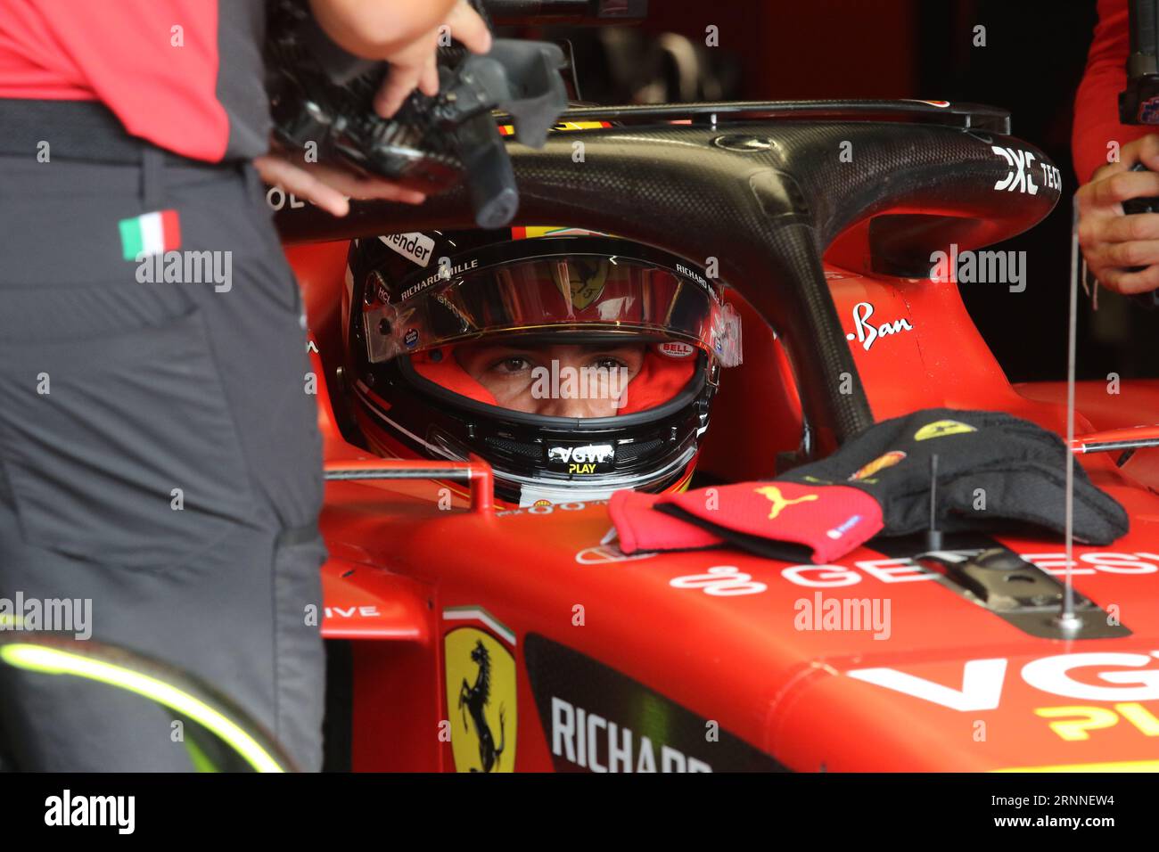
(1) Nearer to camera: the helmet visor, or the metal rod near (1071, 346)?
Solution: metal rod
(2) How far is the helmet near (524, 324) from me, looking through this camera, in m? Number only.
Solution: 1.58
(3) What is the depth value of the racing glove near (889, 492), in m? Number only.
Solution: 1.22
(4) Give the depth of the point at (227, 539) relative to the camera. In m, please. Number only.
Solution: 1.01
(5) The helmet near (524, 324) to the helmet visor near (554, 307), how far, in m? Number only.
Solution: 0.03
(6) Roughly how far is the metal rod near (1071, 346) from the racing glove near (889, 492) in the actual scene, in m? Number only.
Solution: 0.15
